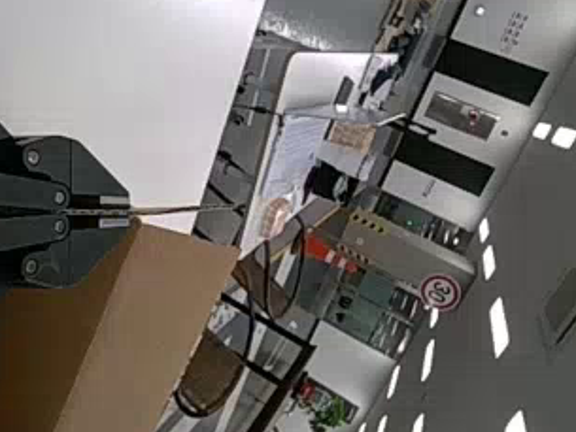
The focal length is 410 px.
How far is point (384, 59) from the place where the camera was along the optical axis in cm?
163.2

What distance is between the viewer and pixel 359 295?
10.472 metres

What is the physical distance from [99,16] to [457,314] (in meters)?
7.884

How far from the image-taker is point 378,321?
10423 millimetres

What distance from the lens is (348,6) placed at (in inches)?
124.67

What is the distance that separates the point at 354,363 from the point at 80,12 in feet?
34.759

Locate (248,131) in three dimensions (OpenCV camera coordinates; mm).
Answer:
(-239, -515, 2474)

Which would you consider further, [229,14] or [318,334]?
[318,334]

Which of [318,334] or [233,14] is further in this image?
[318,334]

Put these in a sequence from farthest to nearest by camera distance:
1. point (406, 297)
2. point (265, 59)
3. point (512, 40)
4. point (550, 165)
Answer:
1. point (406, 297)
2. point (512, 40)
3. point (550, 165)
4. point (265, 59)

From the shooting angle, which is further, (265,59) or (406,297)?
(406,297)

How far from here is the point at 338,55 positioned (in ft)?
3.796

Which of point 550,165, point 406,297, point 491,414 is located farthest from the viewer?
point 406,297

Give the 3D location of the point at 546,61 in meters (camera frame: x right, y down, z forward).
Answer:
(5.281, -3.166, 8.165)

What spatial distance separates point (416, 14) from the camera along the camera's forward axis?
4.706 meters

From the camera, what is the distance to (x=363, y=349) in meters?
10.479

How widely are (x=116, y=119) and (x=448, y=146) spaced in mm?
9811

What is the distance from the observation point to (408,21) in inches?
180.37

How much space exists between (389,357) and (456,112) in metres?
6.260

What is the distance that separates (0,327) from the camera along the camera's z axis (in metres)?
0.286

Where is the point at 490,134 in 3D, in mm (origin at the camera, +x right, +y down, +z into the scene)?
(4461, -1796, 8906)

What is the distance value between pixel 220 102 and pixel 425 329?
378.18 inches

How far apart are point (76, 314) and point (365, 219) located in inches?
318.37
